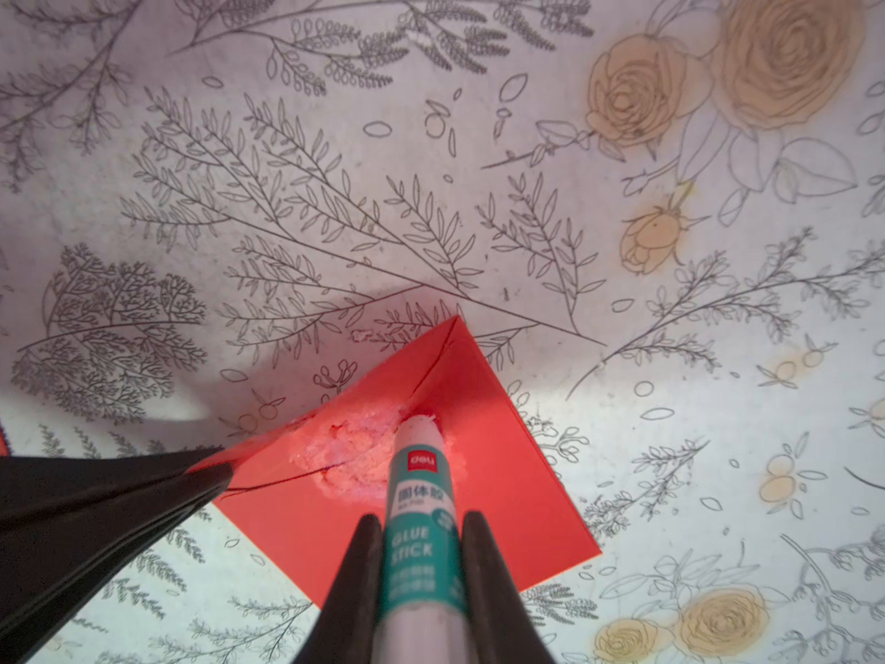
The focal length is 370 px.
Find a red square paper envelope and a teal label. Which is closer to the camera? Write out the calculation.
Red square paper envelope: pixel (298, 517), depth ≈ 14.7 cm
Teal label: pixel (423, 568), depth ≈ 6.8 cm
Compare the depths: 6.8 < 14.7
Closer to the camera: teal label
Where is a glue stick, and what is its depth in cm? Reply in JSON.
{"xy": [423, 626], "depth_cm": 6.0}
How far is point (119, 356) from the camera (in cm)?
12.3
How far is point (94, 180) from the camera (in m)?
0.107
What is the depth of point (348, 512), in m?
0.147
